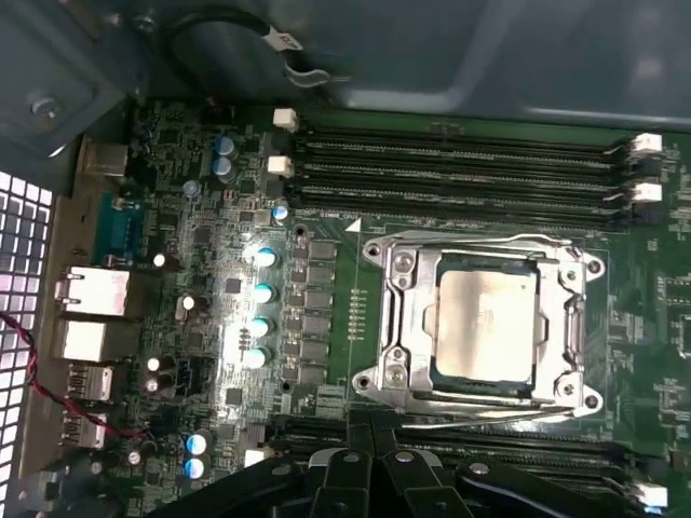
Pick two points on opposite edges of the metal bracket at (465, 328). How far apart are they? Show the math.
Physical size: about 8.3 cm
Endpoints: (382, 328), (583, 330)
Size in pixels = sqrt((583 - 382)^2 + (330 - 328)^2) = 201 px
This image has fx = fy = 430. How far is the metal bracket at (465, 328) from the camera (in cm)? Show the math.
Depth = focal length * physical size / size in pixels = 430 * 8.3 / 201 = 17.8 cm
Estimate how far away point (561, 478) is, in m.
0.172
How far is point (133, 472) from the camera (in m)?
0.179
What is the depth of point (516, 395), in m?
0.175
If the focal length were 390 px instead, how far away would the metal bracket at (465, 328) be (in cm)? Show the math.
Depth = focal length * physical size / size in pixels = 390 * 8.3 / 201 = 16.1 cm
